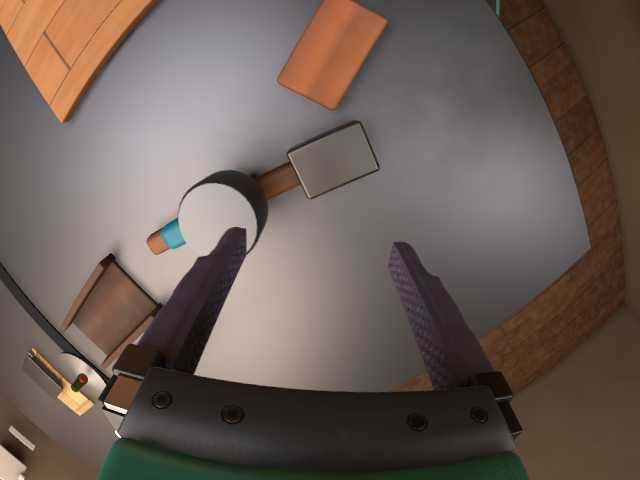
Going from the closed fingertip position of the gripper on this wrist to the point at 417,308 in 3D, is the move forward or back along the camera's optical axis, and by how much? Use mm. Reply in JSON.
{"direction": "back", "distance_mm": 51}

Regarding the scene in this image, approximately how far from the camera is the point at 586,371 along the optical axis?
1.374m

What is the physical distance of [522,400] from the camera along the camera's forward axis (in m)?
1.617

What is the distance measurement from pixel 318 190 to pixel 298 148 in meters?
0.046

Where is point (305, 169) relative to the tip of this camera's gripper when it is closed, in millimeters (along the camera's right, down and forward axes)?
(-14, -73, 123)

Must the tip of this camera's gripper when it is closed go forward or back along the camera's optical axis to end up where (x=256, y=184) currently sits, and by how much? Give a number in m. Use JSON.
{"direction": "forward", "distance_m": 0.128}

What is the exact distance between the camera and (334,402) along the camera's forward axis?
2.21 inches

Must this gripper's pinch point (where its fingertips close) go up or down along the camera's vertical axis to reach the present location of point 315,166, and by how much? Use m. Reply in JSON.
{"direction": "up", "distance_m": 0.076}

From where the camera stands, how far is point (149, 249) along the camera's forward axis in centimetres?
37.9

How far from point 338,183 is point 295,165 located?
0.046 metres

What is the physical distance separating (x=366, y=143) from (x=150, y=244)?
288mm

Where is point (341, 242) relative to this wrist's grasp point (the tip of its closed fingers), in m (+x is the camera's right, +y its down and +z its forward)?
(0.027, -0.002, 0.207)

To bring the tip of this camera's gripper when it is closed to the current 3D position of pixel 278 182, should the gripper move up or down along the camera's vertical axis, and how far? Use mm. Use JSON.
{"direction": "up", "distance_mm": 66}

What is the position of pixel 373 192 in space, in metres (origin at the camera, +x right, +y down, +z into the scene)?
(0.063, -0.056, 0.349)

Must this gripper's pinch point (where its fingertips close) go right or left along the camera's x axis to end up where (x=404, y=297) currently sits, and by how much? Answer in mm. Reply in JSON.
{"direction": "right", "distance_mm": 40}

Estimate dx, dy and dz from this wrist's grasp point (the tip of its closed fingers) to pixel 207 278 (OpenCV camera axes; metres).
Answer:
(-0.043, 0.010, -0.057)

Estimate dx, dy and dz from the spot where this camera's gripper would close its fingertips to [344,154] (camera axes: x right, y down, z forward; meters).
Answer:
(0.024, -0.087, 0.117)

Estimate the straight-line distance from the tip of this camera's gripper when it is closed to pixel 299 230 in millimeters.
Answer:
202

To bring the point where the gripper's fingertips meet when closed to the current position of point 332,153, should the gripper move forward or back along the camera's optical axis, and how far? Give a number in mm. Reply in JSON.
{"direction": "forward", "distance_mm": 116}

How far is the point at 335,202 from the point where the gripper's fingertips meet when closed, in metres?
0.193
